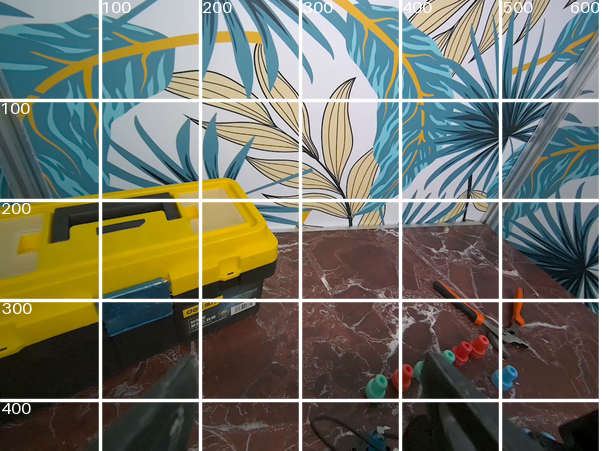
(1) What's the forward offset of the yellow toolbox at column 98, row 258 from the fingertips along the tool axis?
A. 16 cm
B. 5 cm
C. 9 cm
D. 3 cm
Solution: A. 16 cm
